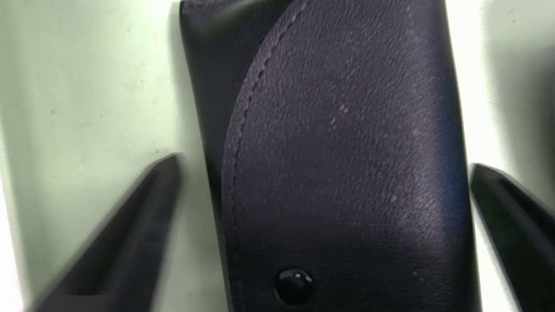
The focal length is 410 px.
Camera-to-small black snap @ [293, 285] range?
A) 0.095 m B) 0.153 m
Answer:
A
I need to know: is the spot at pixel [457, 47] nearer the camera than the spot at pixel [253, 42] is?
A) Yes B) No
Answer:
B
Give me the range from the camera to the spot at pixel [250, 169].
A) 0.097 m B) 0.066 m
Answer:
A
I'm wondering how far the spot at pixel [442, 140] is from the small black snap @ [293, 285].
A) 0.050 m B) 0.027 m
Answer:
A
